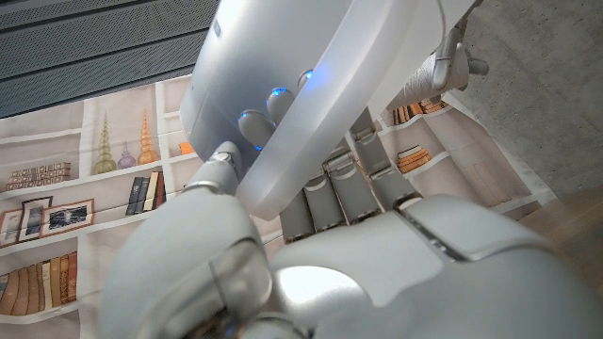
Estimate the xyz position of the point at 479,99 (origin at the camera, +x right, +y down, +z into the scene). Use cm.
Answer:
(63.0, -23.9, 72.5)

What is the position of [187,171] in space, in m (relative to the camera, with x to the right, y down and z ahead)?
(-0.321, -0.007, 0.613)

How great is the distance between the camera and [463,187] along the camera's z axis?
0.644 m

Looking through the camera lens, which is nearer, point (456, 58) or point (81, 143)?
point (456, 58)

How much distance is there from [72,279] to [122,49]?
119.6cm

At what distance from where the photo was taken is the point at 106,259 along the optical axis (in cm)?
50.6

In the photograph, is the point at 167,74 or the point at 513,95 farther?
the point at 167,74

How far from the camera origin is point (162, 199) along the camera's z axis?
1.892ft

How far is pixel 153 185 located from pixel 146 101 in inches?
11.28

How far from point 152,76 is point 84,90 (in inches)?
14.01

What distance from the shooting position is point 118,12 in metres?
1.057

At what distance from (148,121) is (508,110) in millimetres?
1136

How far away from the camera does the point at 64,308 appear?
1.536 ft

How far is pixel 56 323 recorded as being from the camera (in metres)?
0.459

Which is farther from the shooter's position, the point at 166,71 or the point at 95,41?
the point at 166,71

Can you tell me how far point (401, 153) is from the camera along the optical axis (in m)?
0.697

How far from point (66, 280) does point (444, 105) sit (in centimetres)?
121.8

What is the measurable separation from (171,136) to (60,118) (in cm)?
33.0

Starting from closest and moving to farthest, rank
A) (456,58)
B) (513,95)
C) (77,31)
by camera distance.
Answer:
(456,58) < (513,95) < (77,31)

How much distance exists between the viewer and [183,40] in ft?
4.241

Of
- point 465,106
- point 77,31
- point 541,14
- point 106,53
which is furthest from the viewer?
point 106,53

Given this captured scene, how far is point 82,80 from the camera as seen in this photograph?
118.6 cm

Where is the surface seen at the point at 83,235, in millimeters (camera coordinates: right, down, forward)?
(-531, 140, 522)
